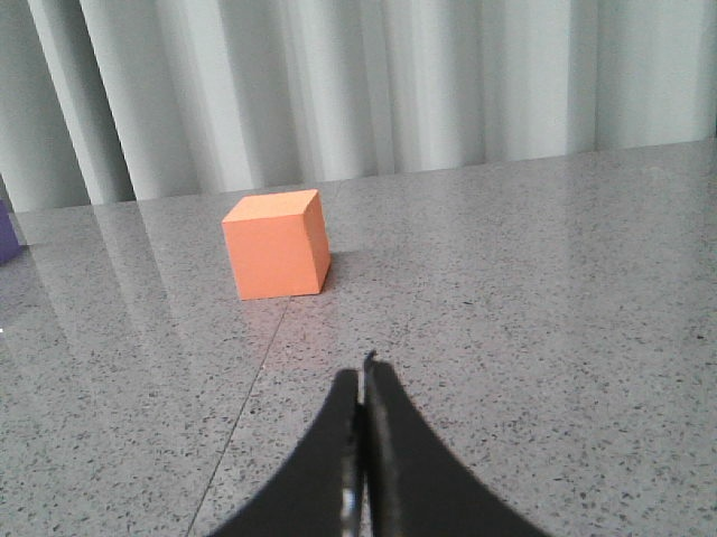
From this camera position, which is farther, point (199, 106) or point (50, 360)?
point (199, 106)

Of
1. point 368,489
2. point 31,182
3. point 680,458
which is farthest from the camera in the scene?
point 31,182

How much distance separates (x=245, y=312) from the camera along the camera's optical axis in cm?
38.7

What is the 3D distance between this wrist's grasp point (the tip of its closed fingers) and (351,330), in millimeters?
227

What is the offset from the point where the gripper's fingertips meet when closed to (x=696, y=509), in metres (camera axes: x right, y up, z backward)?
(0.118, -0.058, -0.080)

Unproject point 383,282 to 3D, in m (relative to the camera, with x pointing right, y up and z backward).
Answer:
(0.021, -0.020, -0.401)

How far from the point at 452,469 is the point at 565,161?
623 mm

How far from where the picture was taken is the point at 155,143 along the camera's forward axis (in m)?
0.71

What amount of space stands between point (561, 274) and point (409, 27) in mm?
374

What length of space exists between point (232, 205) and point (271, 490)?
0.60 m

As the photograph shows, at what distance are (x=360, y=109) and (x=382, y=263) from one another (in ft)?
0.98

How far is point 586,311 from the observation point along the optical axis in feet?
1.07

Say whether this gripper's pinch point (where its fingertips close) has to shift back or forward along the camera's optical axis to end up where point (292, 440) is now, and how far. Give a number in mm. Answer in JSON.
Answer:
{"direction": "forward", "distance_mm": 140}

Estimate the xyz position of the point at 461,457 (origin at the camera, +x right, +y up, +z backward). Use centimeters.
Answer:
(4.5, -8.5, -23.4)

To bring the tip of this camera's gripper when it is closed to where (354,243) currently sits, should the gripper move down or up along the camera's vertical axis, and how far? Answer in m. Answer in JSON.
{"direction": "up", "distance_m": 0.043}

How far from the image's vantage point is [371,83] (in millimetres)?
664

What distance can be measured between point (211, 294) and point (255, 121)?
0.32 metres

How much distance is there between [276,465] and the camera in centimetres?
24.3

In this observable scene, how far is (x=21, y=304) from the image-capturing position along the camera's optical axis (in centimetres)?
45.0

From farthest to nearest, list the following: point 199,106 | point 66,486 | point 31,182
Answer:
point 31,182 > point 199,106 > point 66,486

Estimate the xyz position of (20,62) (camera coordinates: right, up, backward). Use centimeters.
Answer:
(-41.5, 24.1, -69.1)

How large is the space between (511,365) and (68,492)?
21.7 cm

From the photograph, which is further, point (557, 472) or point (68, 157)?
point (68, 157)

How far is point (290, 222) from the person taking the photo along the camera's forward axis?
379mm

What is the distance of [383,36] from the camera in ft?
2.10

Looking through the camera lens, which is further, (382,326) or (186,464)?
(382,326)

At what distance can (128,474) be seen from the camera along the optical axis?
250 mm
